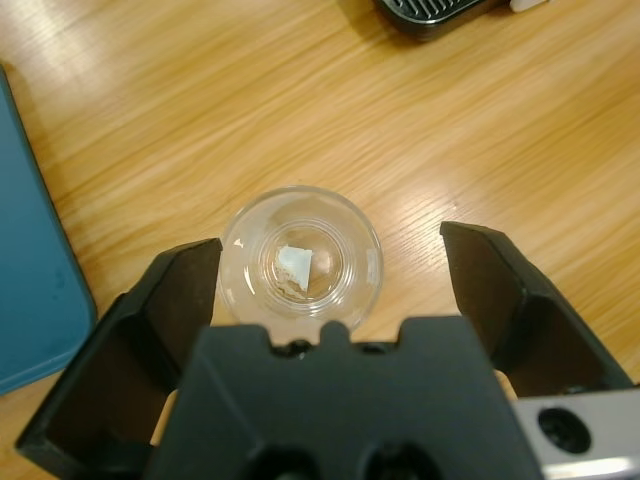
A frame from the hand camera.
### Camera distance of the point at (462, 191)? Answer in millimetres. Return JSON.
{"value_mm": 216}

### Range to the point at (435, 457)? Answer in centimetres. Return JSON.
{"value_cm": 3.9}

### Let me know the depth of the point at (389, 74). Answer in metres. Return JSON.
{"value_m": 0.211}

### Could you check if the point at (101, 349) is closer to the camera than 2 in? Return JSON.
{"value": false}

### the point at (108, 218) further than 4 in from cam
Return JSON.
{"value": true}

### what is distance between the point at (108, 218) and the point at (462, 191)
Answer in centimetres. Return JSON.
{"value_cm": 24.6}

